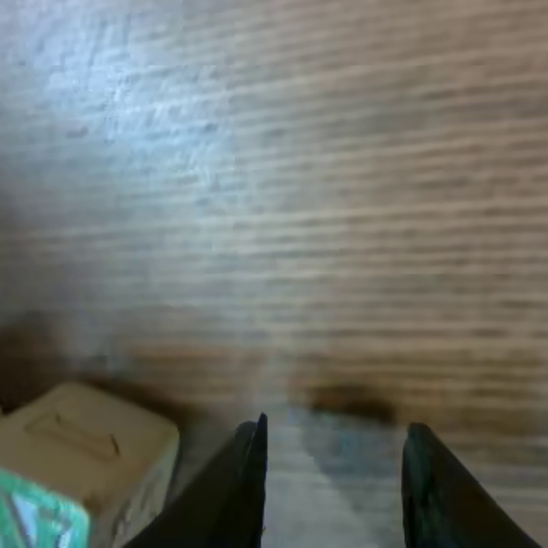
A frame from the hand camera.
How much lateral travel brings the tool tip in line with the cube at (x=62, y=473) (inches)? Left: 1.9 in
